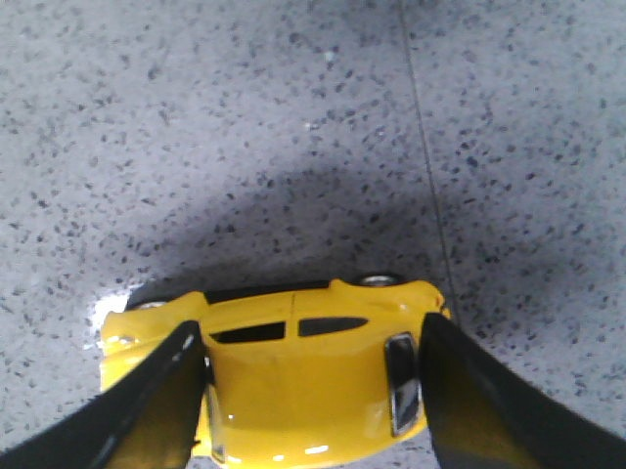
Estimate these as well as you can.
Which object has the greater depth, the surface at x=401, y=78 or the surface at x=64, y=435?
surface at x=401, y=78

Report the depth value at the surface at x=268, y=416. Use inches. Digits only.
4.0

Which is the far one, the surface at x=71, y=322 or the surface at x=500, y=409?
surface at x=71, y=322

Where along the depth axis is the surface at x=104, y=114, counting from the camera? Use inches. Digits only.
5.8

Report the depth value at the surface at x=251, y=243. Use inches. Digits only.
6.0

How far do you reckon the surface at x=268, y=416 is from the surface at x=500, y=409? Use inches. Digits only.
1.9

